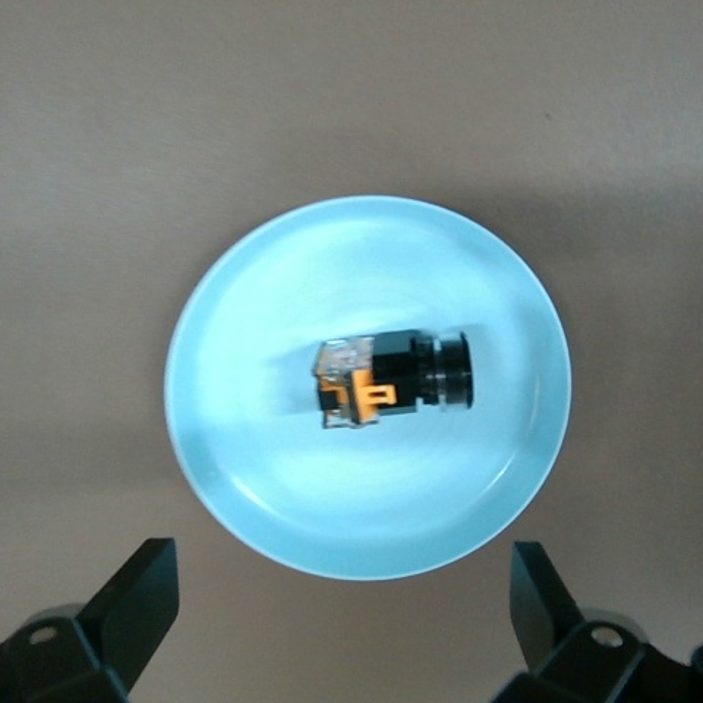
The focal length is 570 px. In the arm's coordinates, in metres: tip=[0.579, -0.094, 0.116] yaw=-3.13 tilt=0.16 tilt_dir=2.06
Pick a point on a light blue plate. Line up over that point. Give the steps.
Light blue plate: pixel (393, 498)
Going straight down, the gripper lands at: (340, 430)
Offset right in the picture ≈ 0.026 m
Offset up in the picture ≈ -0.039 m
Picture right, in the arm's axes = (cos(yaw), sin(yaw)) = (cos(-3.13), sin(-3.13)) = (-1.000, -0.012)
Picture up, in the arm's axes = (-sin(yaw), cos(yaw)) = (0.012, -1.000)
Move = offset right · picture right + offset up · picture up = 0.026 · (-1.000, -0.012) + (-0.039) · (0.012, -1.000) = (-0.026, 0.039) m
New position = tip + move = (0.579, -0.094) + (-0.026, 0.039) = (0.553, -0.055) m
Distance to move = √((-0.026)² + 0.039²) = 0.047 m
Lined up before moving (within 0.02 m)? 0.047 ≥ 0.02, so no
